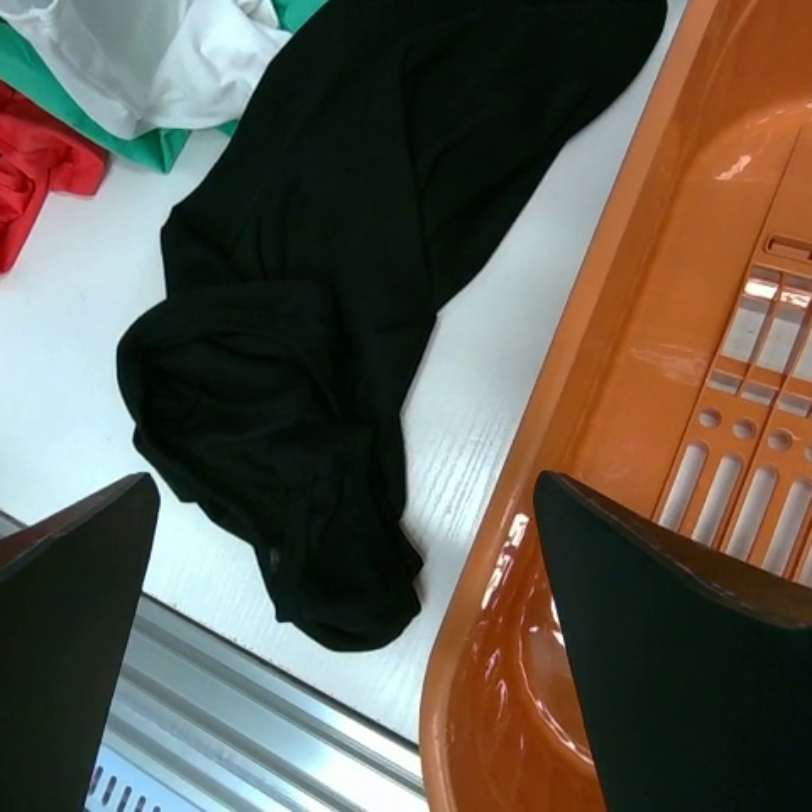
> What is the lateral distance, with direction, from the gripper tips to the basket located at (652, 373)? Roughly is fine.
Right by 16 cm
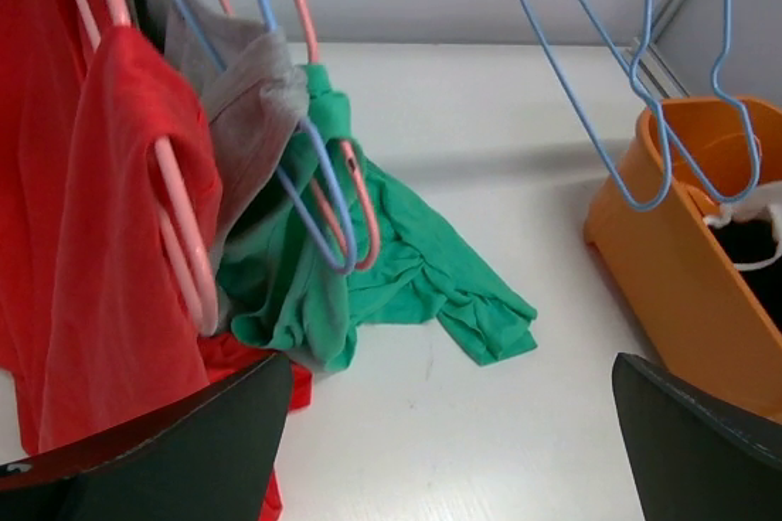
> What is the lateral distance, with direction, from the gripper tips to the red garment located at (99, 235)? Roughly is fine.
Left by 13 cm
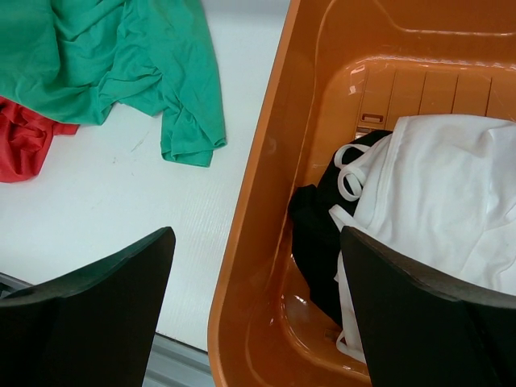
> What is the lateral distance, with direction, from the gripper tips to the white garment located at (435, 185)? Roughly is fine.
Right by 14 cm
